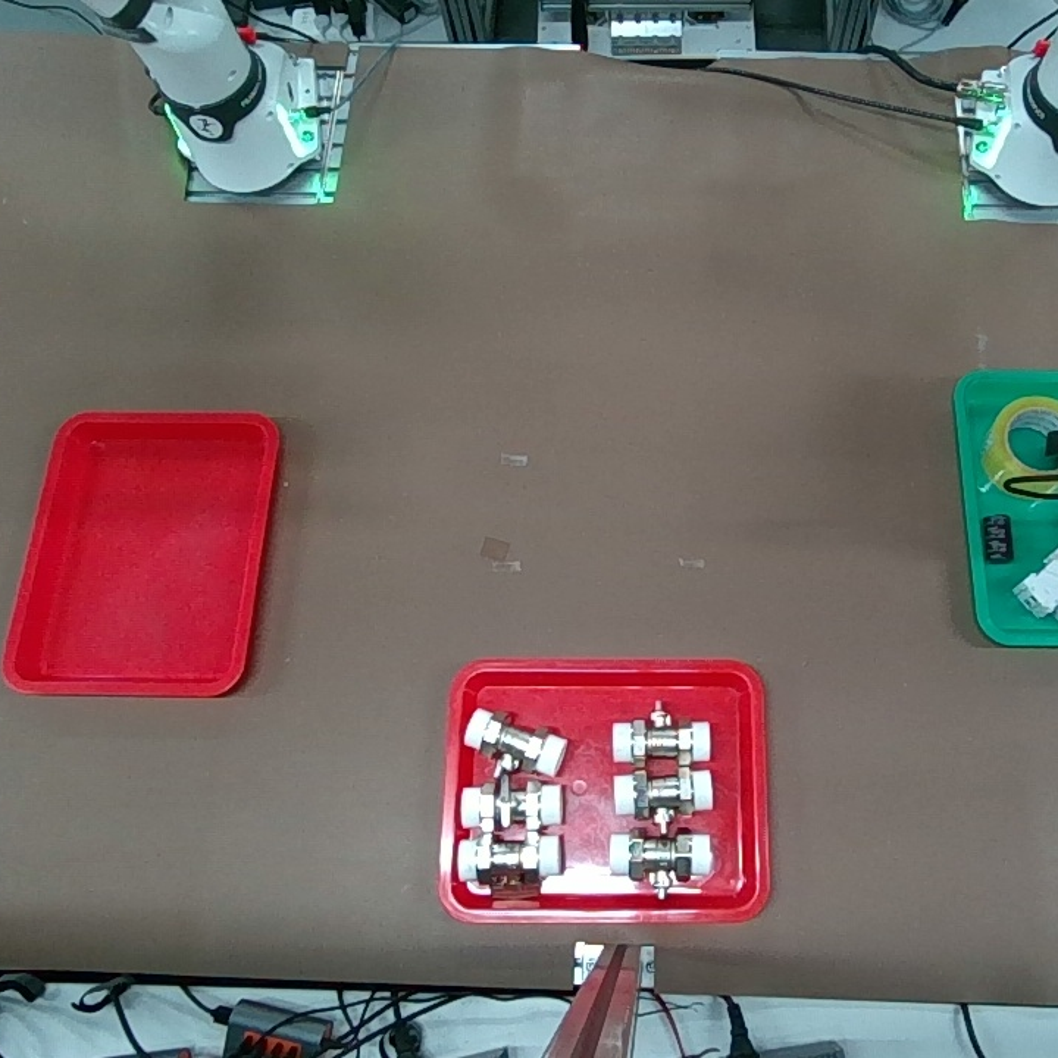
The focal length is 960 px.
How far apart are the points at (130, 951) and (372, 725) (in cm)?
32.0
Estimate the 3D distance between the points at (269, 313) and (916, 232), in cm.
83.6
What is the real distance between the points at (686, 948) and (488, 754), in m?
0.28
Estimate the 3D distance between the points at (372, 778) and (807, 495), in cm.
58.3
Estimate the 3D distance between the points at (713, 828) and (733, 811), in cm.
2.7
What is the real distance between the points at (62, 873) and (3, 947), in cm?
8.5
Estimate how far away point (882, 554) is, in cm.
110.9
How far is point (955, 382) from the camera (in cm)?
116.2
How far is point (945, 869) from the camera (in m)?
1.00
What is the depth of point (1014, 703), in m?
1.05
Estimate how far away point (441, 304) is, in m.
1.21
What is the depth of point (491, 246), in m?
1.24
